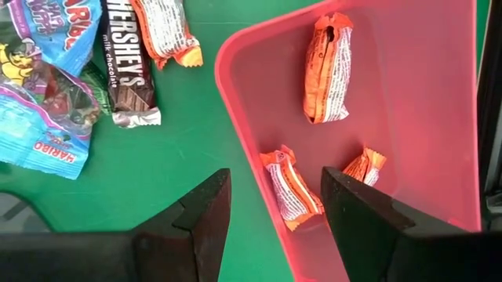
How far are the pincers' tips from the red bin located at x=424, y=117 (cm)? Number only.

13.6

